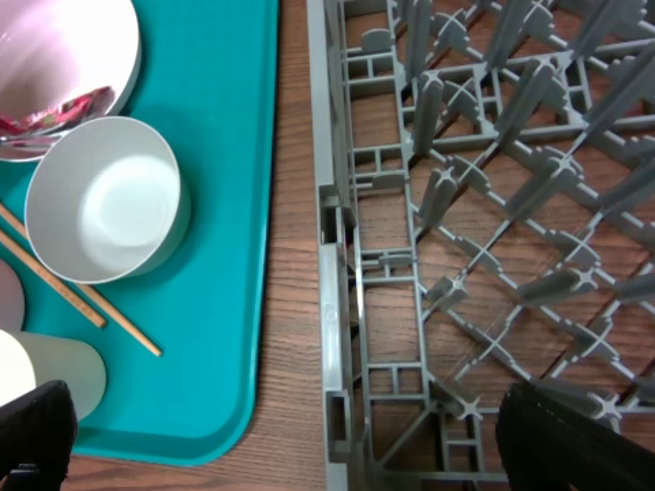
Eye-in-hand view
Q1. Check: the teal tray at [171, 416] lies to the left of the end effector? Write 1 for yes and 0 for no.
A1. 1

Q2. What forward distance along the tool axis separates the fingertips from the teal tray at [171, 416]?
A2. 158 millimeters

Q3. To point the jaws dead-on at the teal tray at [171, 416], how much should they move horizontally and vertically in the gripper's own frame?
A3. left 80 millimeters, down 166 millimeters

